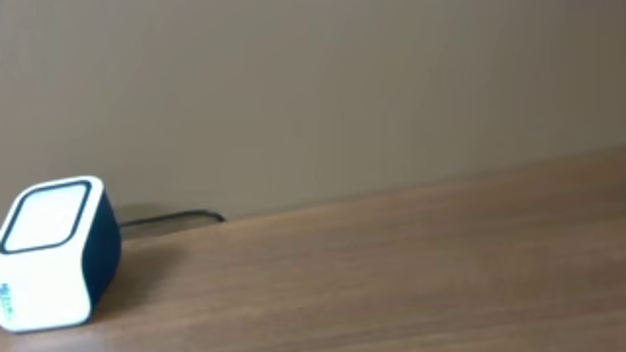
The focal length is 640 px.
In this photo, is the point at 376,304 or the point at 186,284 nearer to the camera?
the point at 376,304

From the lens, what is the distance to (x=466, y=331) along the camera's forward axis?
0.407 meters

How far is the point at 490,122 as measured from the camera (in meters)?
0.610

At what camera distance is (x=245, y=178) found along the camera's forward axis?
0.635 m

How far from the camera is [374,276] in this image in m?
0.492

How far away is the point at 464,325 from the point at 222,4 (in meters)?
0.345

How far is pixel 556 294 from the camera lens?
424 mm

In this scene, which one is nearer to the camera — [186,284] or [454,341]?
[454,341]

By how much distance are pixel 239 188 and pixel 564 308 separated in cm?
33.8

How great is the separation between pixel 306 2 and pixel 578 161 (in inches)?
11.71

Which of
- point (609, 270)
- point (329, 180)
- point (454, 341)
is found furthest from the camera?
point (329, 180)

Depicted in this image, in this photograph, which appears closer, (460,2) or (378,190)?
(460,2)

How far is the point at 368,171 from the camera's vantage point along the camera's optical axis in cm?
63.1

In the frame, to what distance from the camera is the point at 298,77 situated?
1.951 feet

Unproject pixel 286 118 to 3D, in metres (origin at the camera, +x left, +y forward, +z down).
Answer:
(0.025, 0.610, -0.054)

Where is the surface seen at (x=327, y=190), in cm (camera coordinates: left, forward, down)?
(-1.5, 63.9, 1.5)

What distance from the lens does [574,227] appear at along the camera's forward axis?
1.636 feet

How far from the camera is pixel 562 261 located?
1.511ft

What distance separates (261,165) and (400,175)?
0.451 feet

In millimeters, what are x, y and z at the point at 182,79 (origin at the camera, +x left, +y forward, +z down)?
(121, 596, -89)

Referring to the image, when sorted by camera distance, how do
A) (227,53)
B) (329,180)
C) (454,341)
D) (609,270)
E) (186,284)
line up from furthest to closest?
(329,180), (227,53), (186,284), (609,270), (454,341)

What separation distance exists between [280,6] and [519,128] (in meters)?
0.251

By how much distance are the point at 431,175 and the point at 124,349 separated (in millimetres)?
333
